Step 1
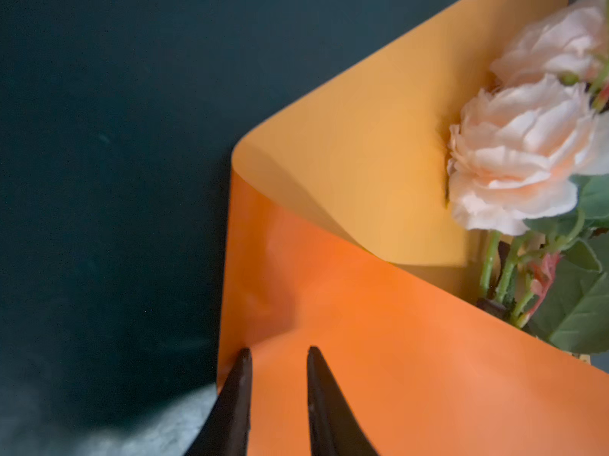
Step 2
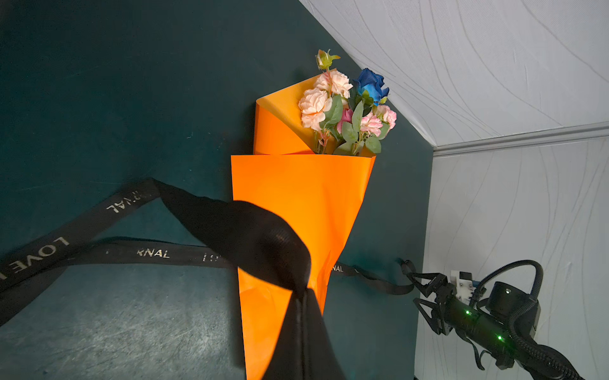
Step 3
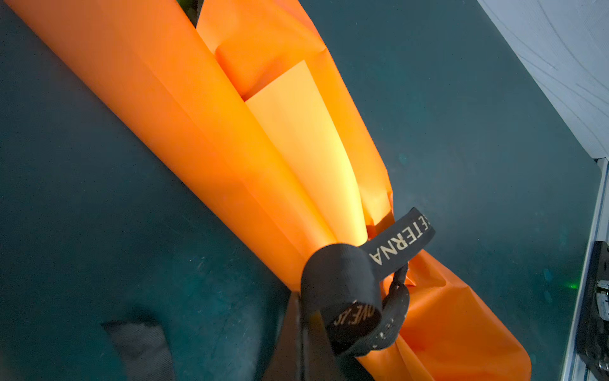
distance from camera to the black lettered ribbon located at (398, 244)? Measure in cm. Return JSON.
{"answer_cm": 15.2}

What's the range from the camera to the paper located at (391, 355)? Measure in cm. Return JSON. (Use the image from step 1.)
{"answer_cm": 12.6}

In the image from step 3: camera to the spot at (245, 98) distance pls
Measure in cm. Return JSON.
{"answer_cm": 14.8}

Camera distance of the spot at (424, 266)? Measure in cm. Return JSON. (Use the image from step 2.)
{"answer_cm": 72.3}

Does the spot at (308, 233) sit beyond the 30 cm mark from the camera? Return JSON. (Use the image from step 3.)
{"answer": false}

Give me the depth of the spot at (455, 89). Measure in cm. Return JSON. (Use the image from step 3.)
{"answer_cm": 32.5}

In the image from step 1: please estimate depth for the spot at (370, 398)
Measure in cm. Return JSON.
{"answer_cm": 12.3}

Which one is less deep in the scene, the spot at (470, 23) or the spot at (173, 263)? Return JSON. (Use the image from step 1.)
{"answer": "spot at (173, 263)"}

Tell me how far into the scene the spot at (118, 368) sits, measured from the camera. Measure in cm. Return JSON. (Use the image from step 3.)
{"answer_cm": 13.5}

